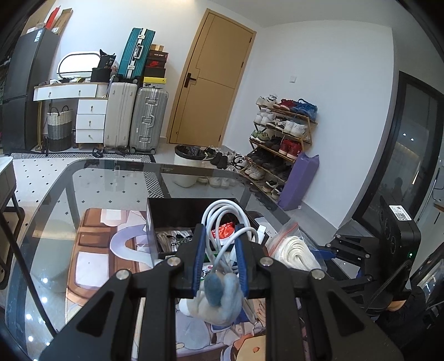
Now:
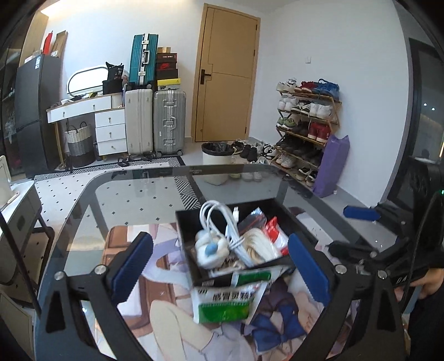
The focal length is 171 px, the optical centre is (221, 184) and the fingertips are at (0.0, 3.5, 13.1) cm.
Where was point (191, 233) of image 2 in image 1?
[160, 220]
